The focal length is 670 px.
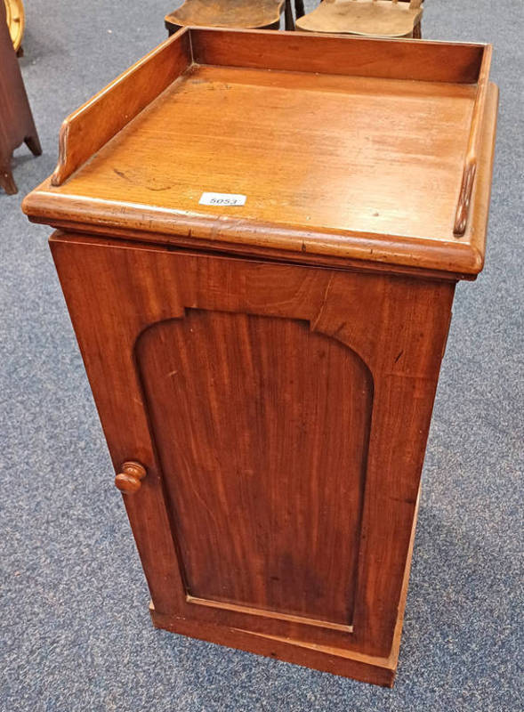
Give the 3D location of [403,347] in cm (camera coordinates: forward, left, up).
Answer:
(70, -15, 1)

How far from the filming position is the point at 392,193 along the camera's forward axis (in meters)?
0.72

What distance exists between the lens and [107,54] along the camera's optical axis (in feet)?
11.3

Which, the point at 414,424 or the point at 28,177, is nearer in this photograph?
the point at 414,424

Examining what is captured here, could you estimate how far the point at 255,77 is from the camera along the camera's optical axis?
1.03 metres

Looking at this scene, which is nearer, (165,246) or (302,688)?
(165,246)

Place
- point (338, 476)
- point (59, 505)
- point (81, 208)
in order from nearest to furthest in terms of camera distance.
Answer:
point (81, 208) → point (338, 476) → point (59, 505)

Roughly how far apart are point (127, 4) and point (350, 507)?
410 cm

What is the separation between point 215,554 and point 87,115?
0.66 metres

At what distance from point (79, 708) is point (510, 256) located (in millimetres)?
1705

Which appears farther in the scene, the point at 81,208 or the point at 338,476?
the point at 338,476

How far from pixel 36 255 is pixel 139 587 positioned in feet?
4.18

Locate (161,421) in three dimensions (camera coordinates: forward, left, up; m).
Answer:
(0.88, 0.13, -0.09)

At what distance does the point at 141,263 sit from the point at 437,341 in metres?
0.32

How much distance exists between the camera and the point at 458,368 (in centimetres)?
172

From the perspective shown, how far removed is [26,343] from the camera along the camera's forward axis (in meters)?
1.84

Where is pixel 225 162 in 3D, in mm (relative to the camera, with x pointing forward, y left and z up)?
(797, 43, 230)

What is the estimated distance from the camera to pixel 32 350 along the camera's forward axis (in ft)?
5.98

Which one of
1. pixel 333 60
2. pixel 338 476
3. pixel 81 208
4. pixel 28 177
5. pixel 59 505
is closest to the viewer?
pixel 81 208

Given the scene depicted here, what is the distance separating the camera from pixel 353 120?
897mm

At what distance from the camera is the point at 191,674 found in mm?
1157

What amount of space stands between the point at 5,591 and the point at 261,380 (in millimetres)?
808

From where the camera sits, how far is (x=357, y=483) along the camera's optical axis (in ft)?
2.84
